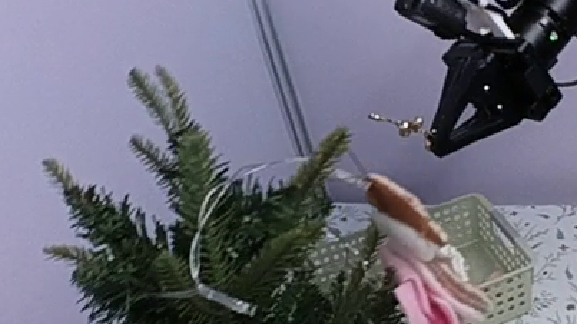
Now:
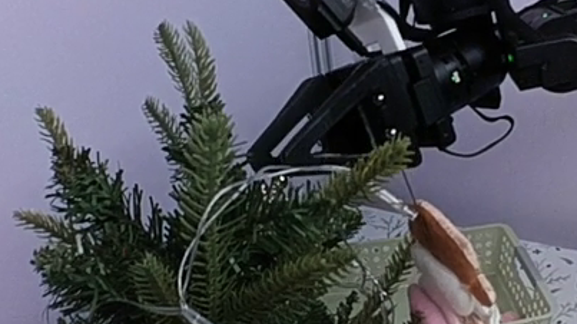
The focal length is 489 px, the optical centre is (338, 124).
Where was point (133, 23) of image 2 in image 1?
[100, 72]
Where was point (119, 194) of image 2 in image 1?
[128, 216]
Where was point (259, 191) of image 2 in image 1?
[240, 187]
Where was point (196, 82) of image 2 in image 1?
[172, 113]
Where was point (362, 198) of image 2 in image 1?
[323, 179]
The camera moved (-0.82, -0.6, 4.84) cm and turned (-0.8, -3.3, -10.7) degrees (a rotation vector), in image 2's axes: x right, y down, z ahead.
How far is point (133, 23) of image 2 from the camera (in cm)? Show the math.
Match in image 1: (100, 72)
Lens distortion: too large to triangulate
Estimated depth: about 62.8 cm
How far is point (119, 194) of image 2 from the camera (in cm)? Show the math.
Match in image 1: (128, 216)
Lens distortion: too large to triangulate
Estimated depth: about 19.7 cm
